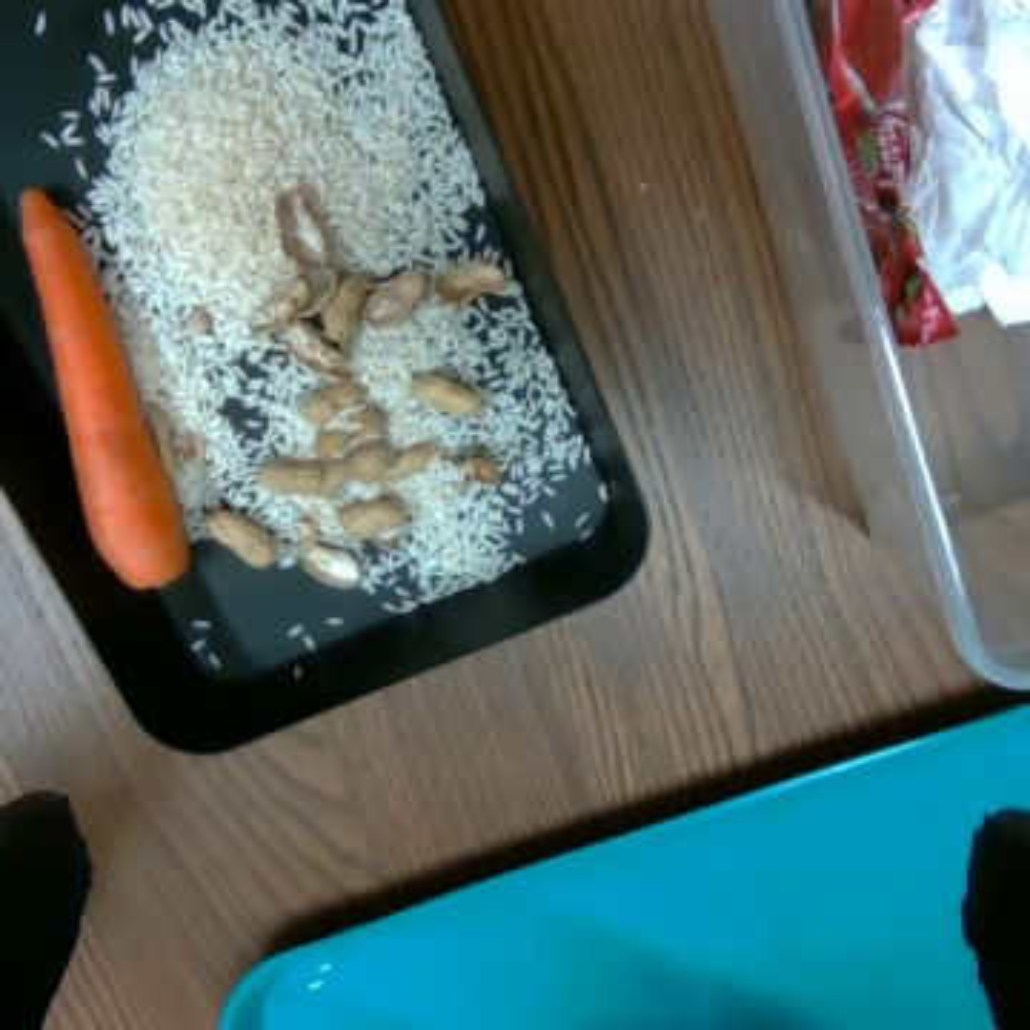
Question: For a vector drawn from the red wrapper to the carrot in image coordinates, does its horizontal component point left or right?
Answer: left

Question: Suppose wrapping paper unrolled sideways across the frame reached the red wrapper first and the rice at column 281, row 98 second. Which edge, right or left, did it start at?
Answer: right

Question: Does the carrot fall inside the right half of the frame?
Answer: no

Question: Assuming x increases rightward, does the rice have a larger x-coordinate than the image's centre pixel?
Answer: no

